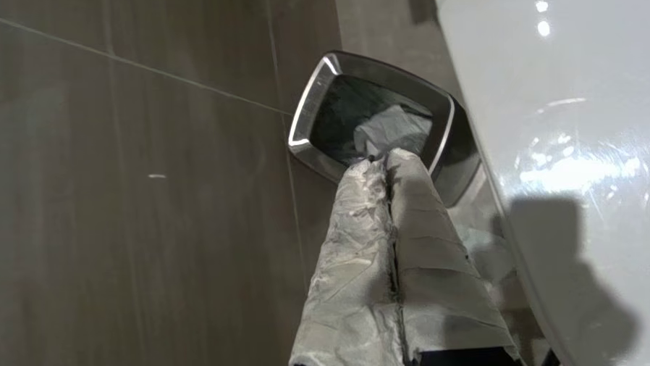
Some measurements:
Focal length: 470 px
Q: is the camera less than 31 cm away from the surface at <133, 86>
Yes or no?
A: No
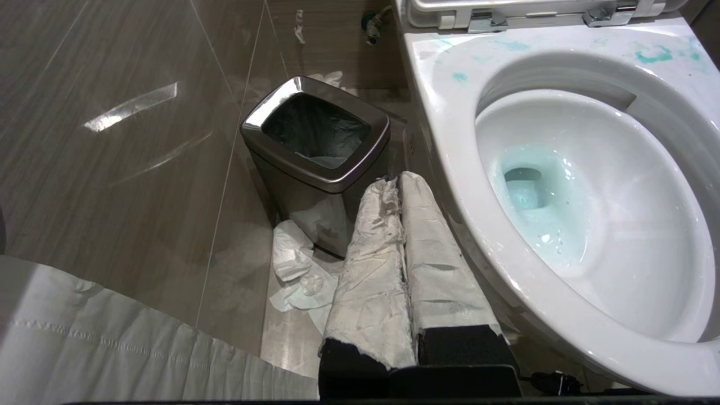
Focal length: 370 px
Q: is the camera less than 70 cm away from the surface at <157, 142>
Yes or no?
A: Yes
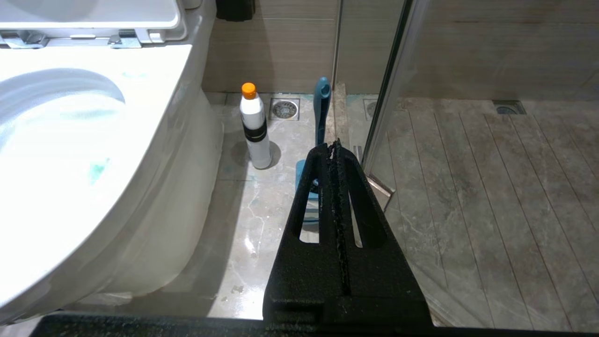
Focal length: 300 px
Q: is the camera less than 40 cm away from the surface at <277, 55>
Yes or no?
A: No
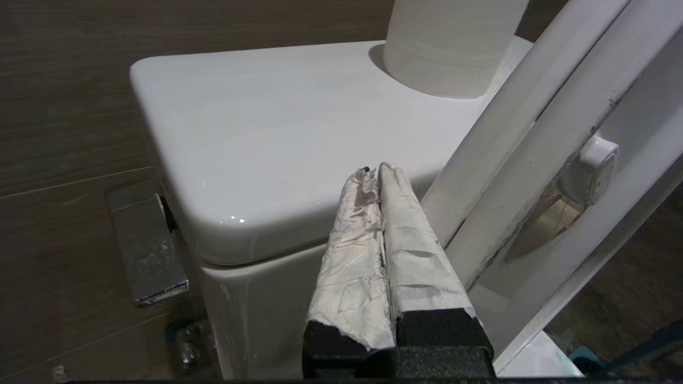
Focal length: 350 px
Q: is the camera less than 80 cm away from the surface at <112, 351>
Yes or no?
A: Yes
